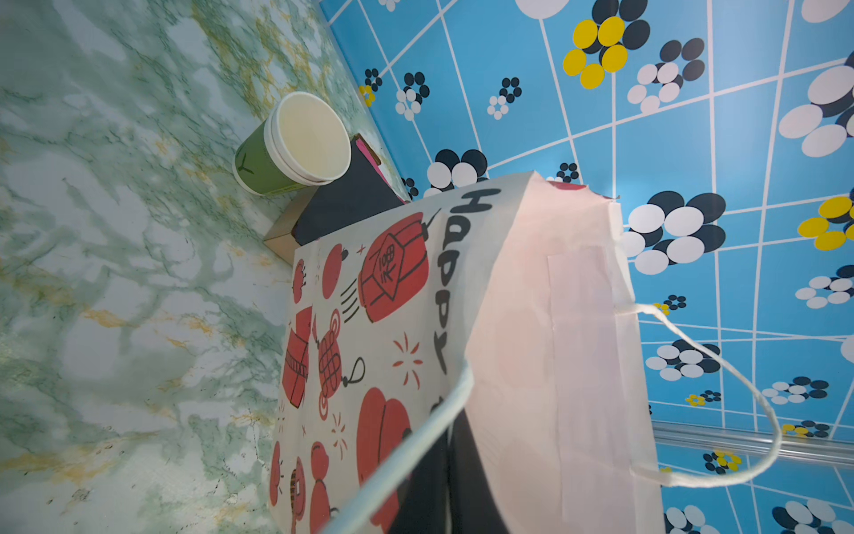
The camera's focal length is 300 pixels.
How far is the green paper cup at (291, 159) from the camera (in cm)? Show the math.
True size: about 12.9 cm
Edges: (260, 195), (334, 112)
Size in the image = sqrt((334 - 260)^2 + (195 - 112)^2) = 111 px
Distance from the camera = focal length * true size / size in the image = 300 * 12.9 / 111 = 34.9 cm
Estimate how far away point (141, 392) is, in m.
0.28
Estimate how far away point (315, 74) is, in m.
0.50
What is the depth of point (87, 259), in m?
0.26
